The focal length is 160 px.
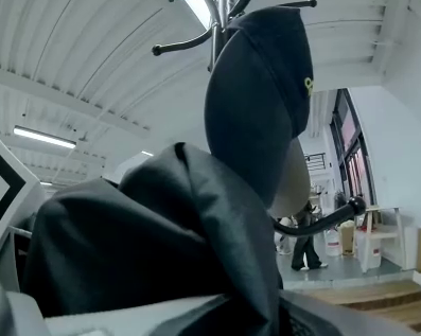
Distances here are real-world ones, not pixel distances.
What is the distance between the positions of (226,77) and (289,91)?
5.1cm

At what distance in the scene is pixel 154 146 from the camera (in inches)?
135.09

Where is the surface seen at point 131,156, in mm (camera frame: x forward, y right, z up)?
(3732, -1800, 310)

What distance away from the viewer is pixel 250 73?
0.118 m

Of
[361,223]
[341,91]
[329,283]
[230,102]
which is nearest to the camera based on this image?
[230,102]

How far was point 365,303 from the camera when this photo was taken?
0.623 meters

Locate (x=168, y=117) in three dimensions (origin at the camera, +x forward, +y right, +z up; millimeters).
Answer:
(2836, -733, 874)

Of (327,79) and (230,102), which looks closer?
(230,102)

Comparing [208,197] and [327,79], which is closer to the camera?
[208,197]

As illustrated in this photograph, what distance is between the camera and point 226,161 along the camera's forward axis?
0.111 m

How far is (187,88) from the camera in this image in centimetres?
227.9

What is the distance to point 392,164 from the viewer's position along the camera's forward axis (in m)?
1.326

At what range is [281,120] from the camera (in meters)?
0.117

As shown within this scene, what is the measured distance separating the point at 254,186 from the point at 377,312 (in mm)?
1810

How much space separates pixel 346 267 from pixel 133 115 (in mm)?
3945

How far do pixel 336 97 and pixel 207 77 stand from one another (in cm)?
417.2

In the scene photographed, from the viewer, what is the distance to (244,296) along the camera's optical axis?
0.065m
